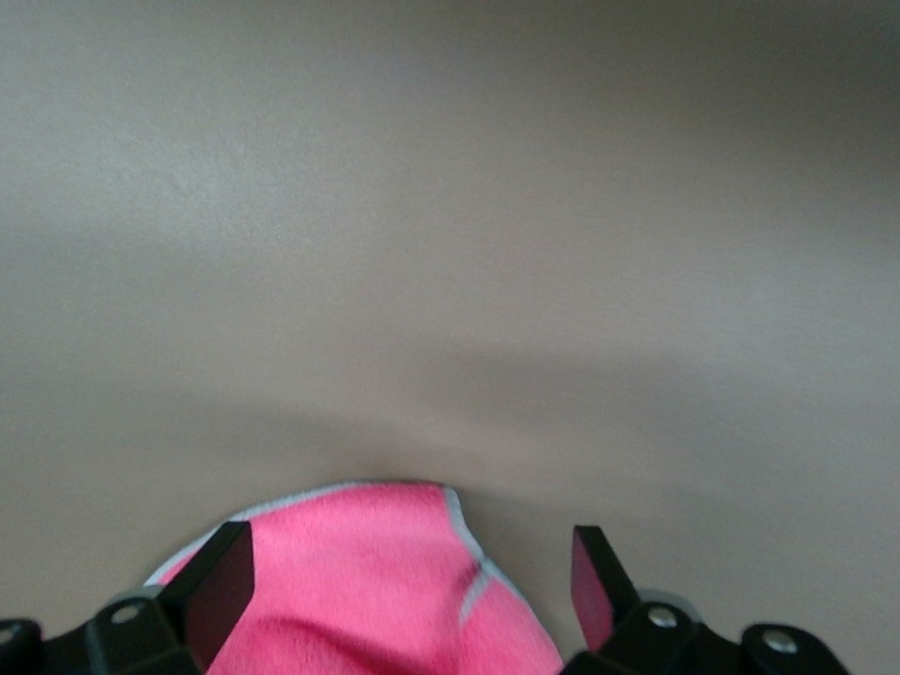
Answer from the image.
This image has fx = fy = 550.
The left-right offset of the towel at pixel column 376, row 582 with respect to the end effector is 2.5cm to the left.
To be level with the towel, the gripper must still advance 8.9cm.
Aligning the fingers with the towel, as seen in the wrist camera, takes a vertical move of 6.7cm down.
